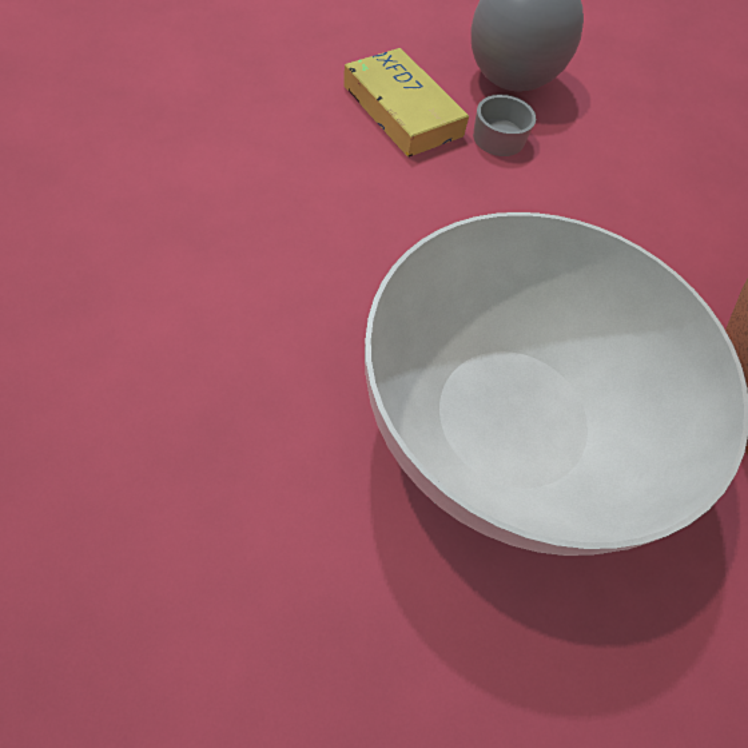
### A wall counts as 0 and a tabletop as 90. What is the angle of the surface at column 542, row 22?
37 deg

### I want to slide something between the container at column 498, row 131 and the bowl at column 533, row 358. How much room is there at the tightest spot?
119 mm

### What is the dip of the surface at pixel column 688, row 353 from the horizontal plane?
74 deg

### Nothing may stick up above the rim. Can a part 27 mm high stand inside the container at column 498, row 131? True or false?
false

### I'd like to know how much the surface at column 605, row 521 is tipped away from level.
50 deg

